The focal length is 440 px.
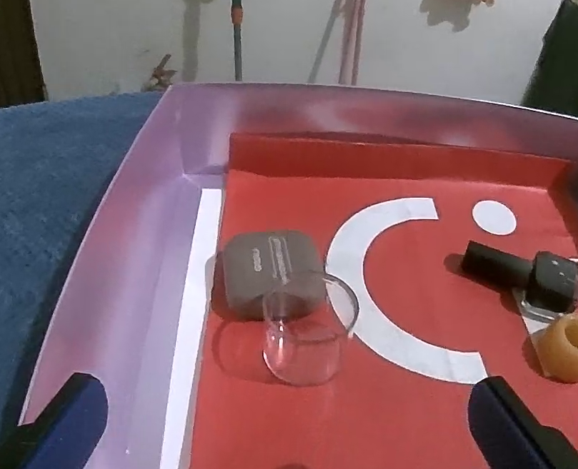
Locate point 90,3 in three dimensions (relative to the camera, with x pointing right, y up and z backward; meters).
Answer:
(-0.633, 0.750, -1.179)

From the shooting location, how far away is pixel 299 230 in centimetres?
23.6

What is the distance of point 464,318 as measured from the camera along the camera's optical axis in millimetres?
218

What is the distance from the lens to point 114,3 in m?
1.19

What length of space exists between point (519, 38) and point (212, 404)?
65.59 inches

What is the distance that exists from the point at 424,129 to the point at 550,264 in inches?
4.65

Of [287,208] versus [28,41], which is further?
[28,41]

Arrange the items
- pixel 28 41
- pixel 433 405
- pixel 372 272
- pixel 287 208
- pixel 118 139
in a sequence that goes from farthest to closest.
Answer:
pixel 28 41 → pixel 118 139 → pixel 287 208 → pixel 372 272 → pixel 433 405

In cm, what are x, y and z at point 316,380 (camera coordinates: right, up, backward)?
(1.2, -6.4, -18.7)

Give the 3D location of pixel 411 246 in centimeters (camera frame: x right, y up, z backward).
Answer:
(7.2, -0.7, -25.5)

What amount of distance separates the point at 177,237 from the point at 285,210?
0.07 meters

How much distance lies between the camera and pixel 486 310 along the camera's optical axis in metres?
0.22

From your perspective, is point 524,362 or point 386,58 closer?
point 524,362

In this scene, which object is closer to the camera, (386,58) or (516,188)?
(516,188)

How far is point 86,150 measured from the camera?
31.7cm

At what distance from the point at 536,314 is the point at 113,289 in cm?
22.0

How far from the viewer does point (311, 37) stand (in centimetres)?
134.0

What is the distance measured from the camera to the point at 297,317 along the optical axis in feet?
0.69

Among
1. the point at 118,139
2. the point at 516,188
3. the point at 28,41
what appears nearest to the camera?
the point at 516,188

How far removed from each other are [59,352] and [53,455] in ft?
0.18

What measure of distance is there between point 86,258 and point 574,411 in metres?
0.23

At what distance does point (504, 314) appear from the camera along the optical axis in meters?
0.22

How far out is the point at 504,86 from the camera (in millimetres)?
1482
